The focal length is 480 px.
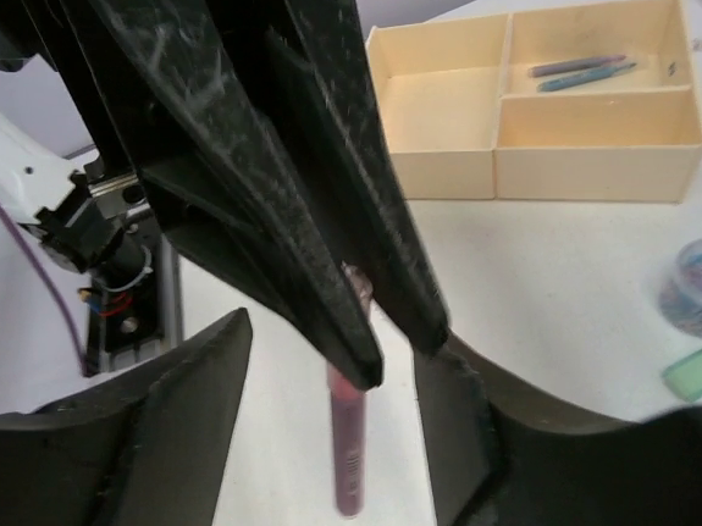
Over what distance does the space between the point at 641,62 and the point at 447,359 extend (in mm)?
587

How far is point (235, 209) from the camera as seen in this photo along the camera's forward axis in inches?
4.27

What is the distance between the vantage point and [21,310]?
60.3 centimetres

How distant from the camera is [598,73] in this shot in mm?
539

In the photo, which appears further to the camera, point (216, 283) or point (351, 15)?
point (216, 283)

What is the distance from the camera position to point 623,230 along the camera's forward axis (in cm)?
43.6

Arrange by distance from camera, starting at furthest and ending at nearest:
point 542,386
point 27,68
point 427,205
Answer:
point 27,68
point 427,205
point 542,386

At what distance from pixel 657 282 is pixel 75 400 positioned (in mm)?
443

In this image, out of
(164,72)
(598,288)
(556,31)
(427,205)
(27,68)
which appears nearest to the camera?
(164,72)

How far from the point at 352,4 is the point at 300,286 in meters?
0.06

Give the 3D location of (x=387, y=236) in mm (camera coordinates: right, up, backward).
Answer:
(8, 6, -100)

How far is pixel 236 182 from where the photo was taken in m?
0.09

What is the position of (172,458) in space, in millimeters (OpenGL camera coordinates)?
(-32, -35, -84)

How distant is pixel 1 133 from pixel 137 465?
443mm

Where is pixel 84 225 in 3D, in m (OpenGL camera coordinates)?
(-0.256, 0.036, -0.458)

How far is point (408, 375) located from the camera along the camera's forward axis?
0.41m

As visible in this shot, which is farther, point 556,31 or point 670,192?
point 556,31

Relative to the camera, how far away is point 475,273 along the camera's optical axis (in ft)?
1.48

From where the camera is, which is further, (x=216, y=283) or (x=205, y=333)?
(x=216, y=283)

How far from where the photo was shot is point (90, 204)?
46.1 centimetres

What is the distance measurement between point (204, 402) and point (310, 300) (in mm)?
32

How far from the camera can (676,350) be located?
36.5 cm

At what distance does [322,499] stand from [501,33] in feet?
1.75
